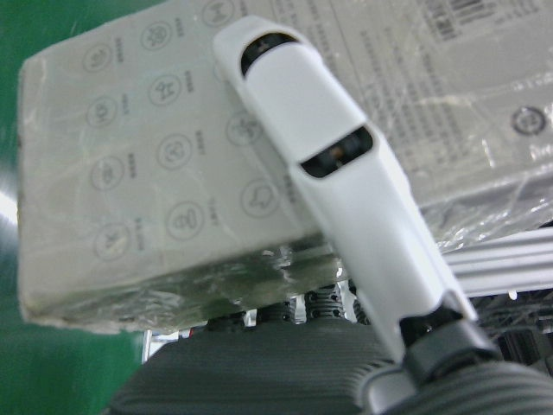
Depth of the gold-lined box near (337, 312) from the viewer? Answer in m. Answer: not found
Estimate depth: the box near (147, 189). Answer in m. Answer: 0.12 m
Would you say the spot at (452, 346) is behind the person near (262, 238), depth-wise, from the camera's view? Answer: not in the image
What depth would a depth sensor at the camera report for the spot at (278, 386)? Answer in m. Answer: 0.09 m
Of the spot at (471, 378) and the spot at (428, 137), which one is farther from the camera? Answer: the spot at (428, 137)
